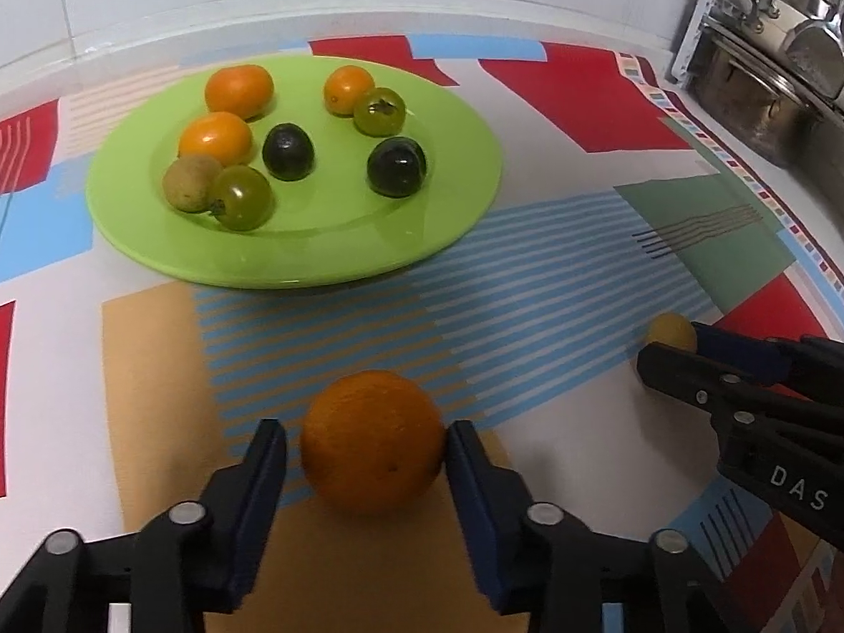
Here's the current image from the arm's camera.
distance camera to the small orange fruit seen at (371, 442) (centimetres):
10
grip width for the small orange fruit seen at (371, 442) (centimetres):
4
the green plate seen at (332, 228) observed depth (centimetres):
19
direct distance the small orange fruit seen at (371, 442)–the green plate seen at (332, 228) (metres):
0.11
